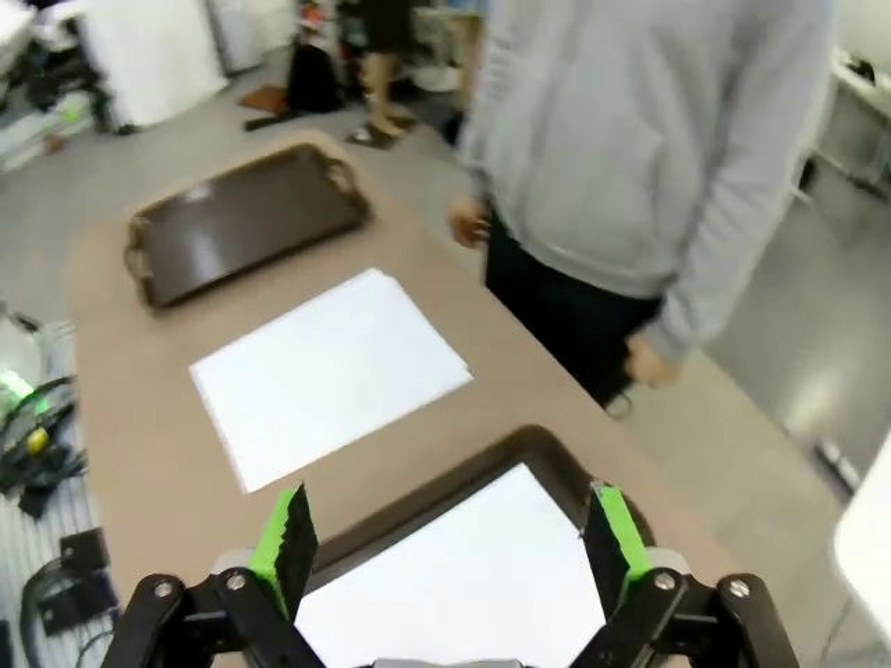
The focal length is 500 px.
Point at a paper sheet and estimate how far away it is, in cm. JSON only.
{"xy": [354, 361], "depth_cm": 62.0}
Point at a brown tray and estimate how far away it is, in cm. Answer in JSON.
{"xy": [531, 446], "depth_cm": 53.1}
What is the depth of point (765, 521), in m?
1.315
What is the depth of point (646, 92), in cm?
46.0
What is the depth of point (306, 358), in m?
0.623
